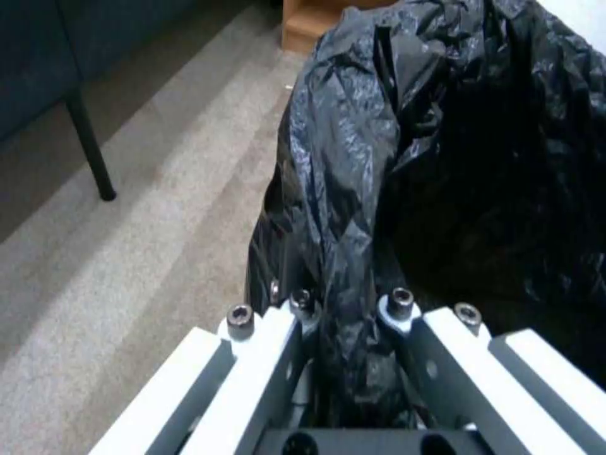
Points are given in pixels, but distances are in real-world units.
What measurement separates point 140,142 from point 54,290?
31.6cm

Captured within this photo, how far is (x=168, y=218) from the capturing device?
1.993ft

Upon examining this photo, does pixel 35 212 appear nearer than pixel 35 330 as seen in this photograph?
No

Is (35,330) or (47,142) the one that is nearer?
(35,330)

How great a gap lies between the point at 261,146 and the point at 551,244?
641 millimetres

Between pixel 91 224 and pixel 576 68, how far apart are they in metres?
0.687

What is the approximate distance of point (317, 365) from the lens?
9.8cm

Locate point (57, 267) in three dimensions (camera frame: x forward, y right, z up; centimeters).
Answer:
(52.3, -41.9, -5.5)

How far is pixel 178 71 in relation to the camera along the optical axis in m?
0.908

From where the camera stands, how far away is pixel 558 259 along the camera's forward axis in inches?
7.94

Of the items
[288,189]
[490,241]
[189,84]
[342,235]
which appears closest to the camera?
[342,235]

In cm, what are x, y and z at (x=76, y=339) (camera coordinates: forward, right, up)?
(46.4, -34.3, -13.0)

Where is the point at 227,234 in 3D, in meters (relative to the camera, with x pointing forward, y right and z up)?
(0.605, -0.146, -0.013)

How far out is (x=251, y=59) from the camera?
993 mm

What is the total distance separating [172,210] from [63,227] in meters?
0.191

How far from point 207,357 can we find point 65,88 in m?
0.533

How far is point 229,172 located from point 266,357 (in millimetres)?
650

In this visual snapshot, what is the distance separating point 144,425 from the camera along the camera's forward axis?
6.2 centimetres

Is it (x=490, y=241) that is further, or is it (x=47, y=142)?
(x=47, y=142)

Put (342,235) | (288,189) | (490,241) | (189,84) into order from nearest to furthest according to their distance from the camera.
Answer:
1. (342,235)
2. (288,189)
3. (490,241)
4. (189,84)

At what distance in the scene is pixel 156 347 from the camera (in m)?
0.471

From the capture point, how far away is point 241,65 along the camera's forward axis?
965mm

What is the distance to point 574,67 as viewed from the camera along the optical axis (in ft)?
0.510
